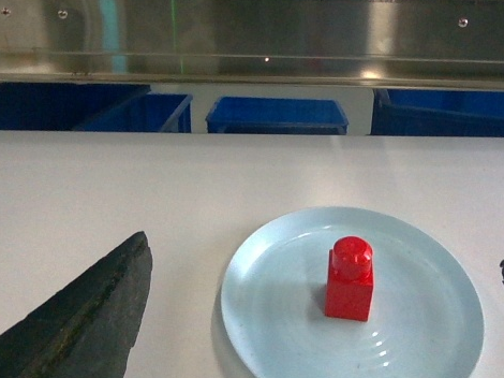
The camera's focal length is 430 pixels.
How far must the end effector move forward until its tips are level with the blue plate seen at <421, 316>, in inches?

5.2 inches from the fingertips.

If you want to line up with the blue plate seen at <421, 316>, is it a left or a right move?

The answer is right.

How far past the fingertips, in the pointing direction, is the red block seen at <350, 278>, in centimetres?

The red block seen at <350, 278>: 13.2 centimetres.

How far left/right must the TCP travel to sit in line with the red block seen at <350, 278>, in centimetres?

Around 3.1 centimetres right.

